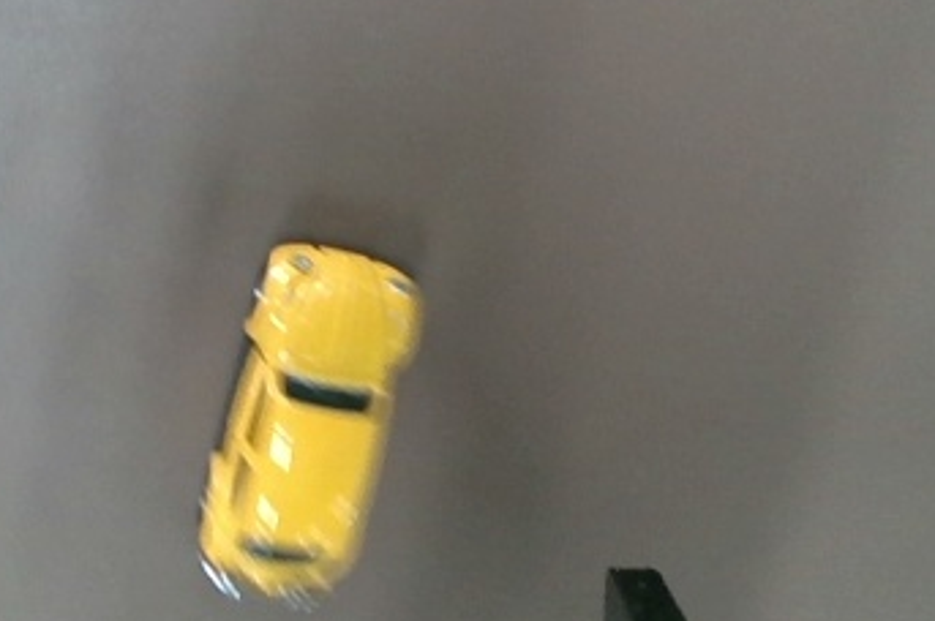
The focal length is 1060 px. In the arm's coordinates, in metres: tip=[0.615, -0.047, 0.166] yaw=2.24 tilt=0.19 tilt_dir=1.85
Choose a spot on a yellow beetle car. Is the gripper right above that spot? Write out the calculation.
Yellow beetle car: pixel (333, 328)
Where the gripper would land: (237, 314)
Offset right in the picture ≈ 0.025 m
Offset up in the picture ≈ 0.003 m
Picture right, in the arm's axes = (cos(yaw), sin(yaw)) = (cos(2.24), sin(2.24)) = (-0.620, 0.784)
Picture up, in the arm's axes = (-sin(yaw), cos(yaw)) = (-0.784, -0.620)
Move = offset right × picture right + offset up × picture up = 0.025 × (-0.620, 0.784) + 0.003 × (-0.784, -0.620) = (-0.018, 0.018) m
Goal = tip + move = (0.615, -0.047) + (-0.018, 0.018) = (0.597, -0.029) m
Length of the move = √((-0.018)² + 0.018²) = 0.025 m
Lined up (within 0.02 m)? 0.025 ≥ 0.02, so no
